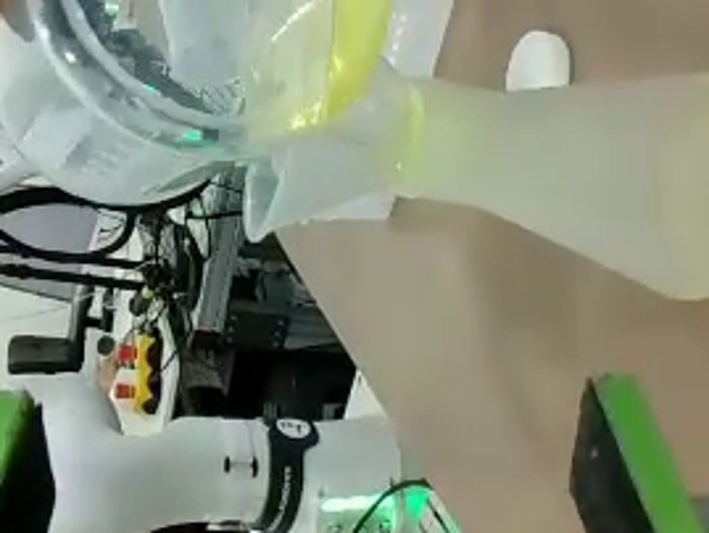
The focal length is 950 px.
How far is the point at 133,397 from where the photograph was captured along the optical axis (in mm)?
2216

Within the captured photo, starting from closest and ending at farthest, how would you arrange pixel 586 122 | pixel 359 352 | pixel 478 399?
pixel 586 122, pixel 478 399, pixel 359 352

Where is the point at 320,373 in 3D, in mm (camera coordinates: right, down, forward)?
(-86, 278, 2479)

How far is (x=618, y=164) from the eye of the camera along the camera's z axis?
0.367 meters

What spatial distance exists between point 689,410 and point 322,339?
1981mm

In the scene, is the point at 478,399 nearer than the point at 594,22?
No

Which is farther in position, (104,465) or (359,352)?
(104,465)

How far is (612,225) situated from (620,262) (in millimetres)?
29

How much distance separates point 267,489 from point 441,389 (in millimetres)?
345

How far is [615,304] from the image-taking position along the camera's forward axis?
50.0 cm

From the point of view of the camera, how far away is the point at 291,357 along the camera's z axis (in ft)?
7.962

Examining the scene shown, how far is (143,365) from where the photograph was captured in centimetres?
221.8

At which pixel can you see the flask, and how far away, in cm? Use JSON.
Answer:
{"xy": [583, 167], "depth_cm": 36.4}

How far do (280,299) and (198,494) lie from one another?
1428 millimetres

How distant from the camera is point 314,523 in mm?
967

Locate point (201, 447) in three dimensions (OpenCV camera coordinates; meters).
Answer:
(-0.150, 0.183, 0.943)

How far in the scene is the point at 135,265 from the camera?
2.456m

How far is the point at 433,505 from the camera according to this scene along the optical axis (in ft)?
3.086
